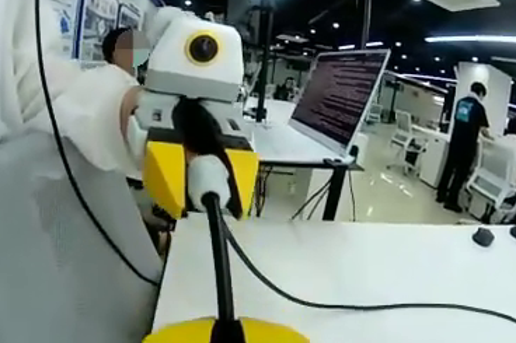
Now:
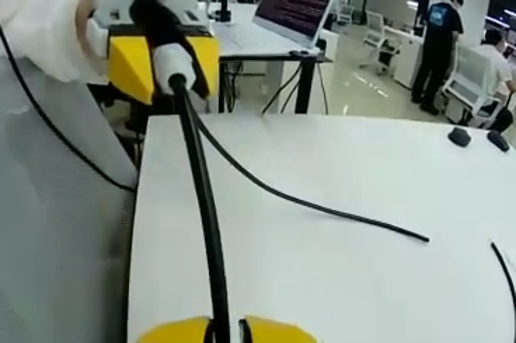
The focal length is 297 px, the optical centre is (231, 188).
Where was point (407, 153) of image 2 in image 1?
[431, 259]
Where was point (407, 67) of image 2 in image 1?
[432, 166]
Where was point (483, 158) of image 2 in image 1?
[505, 255]
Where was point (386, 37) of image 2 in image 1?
[413, 135]
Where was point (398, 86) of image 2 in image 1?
[424, 185]
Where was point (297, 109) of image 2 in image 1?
[325, 216]
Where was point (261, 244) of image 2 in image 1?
out of view
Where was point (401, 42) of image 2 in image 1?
[428, 140]
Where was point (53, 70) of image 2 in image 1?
[92, 156]
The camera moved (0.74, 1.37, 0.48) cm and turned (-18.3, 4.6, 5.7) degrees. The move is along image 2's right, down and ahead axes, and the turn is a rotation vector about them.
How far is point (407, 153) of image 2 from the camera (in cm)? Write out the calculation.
In image 1: (431, 259)
Lens distortion: too large to triangulate
Estimated depth ≈ 54.6 cm
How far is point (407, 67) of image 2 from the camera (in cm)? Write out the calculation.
In image 1: (432, 166)
Lens distortion: too large to triangulate
Estimated depth ≈ 332.5 cm
